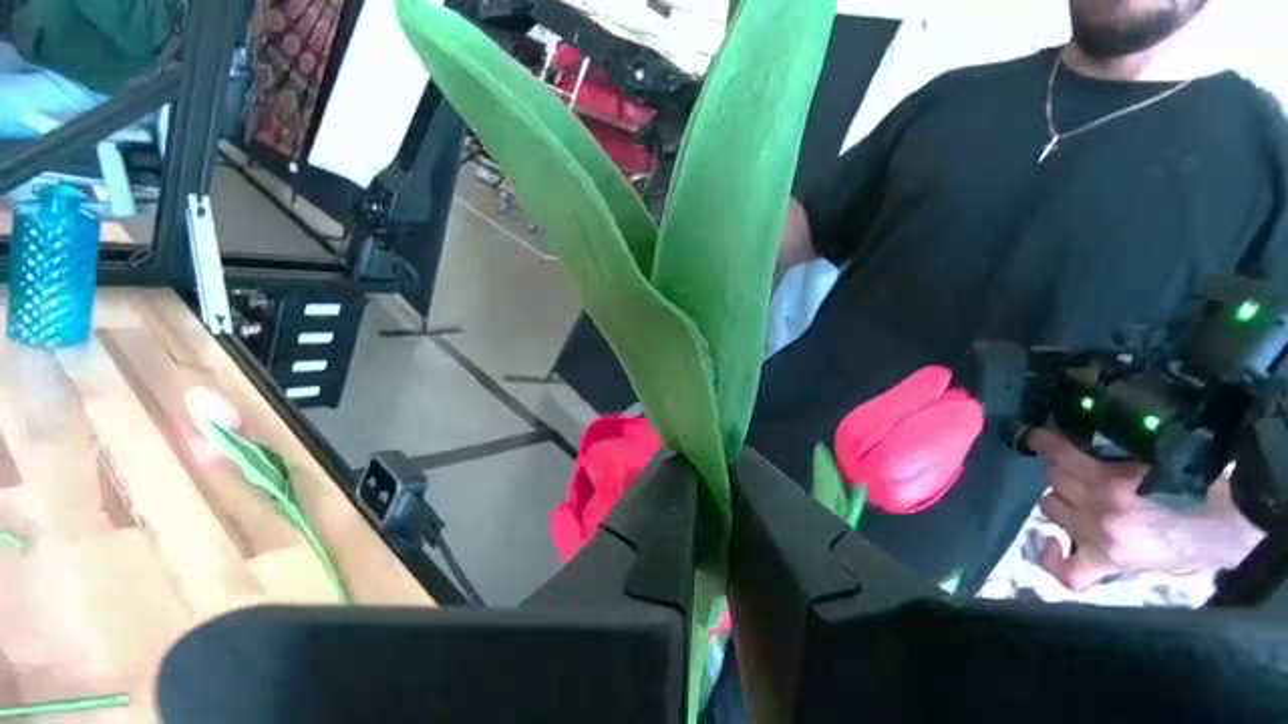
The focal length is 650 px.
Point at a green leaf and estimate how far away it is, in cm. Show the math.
Position in the image: (735, 163)
Edge pixels: (667, 205), (784, 229)
Apparent span = sqrt((784 - 667)^2 + (229 - 205)^2) = 119 px
True span: about 1.9 cm
Depth = focal length * true span / apparent span = 650 * 1.9 / 119 = 10.4 cm
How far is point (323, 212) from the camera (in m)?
3.474
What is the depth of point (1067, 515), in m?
0.344
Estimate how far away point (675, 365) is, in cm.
9.6
